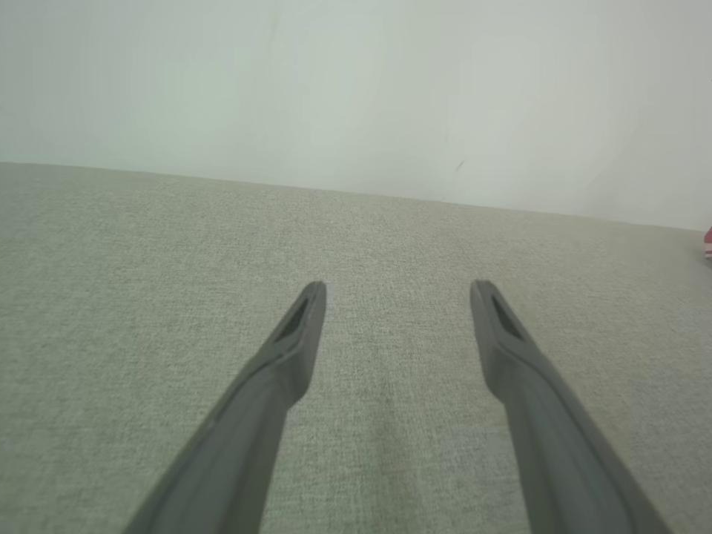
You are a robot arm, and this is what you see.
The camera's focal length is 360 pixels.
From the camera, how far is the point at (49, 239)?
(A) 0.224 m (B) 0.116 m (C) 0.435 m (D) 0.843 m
(A) 0.224 m
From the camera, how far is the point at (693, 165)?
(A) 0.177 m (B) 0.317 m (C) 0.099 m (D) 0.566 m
(D) 0.566 m
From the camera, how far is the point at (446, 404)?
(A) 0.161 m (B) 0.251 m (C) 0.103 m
(A) 0.161 m
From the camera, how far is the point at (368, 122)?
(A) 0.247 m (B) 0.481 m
(B) 0.481 m
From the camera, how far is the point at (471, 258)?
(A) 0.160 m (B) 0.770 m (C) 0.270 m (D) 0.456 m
(C) 0.270 m
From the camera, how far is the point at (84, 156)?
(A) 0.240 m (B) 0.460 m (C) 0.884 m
(B) 0.460 m
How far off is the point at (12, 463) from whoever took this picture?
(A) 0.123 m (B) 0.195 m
(A) 0.123 m
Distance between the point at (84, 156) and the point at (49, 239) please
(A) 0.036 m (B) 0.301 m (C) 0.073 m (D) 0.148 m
(B) 0.301 m
